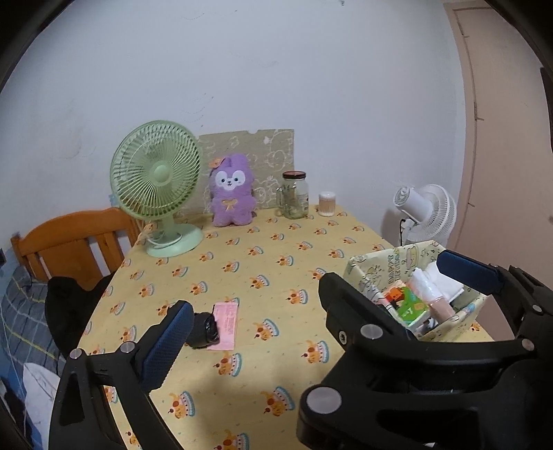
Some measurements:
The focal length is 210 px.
Depth estimate for the purple plush, please. I need it in centimetres. Around 59.8 centimetres
For a 6 centimetres opening, is the purple plush narrow enough? True or false? False
Which object has the greater depth, the small round container or the green desk fan near (x=157, y=173)? The small round container
